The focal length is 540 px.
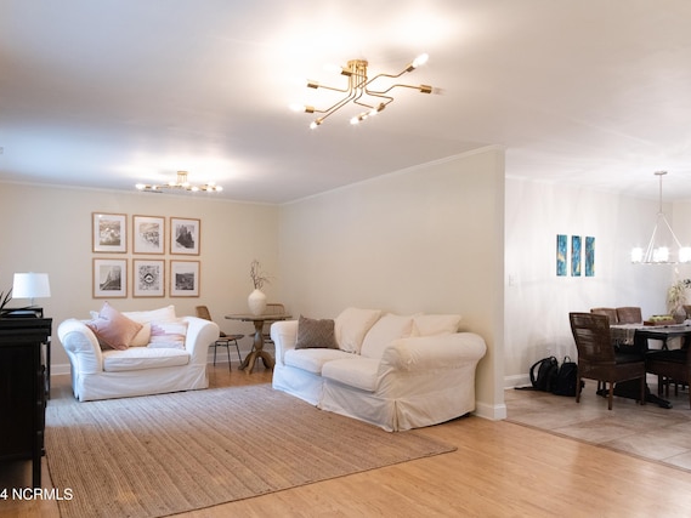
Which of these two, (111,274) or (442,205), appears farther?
(111,274)

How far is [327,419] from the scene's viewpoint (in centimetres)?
481

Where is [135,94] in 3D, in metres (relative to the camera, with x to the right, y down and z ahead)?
(-1.34, -1.06, 3.47)

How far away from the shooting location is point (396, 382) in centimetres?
442

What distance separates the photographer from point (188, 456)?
3805 mm

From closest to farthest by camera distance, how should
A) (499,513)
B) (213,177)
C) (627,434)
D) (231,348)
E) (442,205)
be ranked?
(499,513) → (627,434) → (442,205) → (213,177) → (231,348)

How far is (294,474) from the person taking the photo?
3.46m

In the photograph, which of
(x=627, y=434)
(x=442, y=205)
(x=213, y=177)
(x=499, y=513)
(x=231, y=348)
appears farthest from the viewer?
(x=231, y=348)

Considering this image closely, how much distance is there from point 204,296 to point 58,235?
6.79 ft

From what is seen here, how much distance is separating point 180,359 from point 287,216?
3.15 metres

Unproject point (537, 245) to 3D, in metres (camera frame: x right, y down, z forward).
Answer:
(2.29, -0.16, 6.40)

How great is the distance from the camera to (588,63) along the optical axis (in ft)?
9.46

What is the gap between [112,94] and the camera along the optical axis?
347 centimetres

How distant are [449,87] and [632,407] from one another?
3920 mm

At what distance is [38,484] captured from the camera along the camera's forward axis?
3144 mm

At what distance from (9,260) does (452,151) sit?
18.0 feet

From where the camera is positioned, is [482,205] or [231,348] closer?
[482,205]

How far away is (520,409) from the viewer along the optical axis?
5.18m

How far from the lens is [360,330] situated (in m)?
5.73

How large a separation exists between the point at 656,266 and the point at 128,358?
7230 millimetres

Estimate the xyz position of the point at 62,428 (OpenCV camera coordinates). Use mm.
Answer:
(-2316, 1392, 4440)

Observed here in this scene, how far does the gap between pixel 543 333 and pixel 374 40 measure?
4.86 metres

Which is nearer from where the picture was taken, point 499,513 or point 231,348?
point 499,513
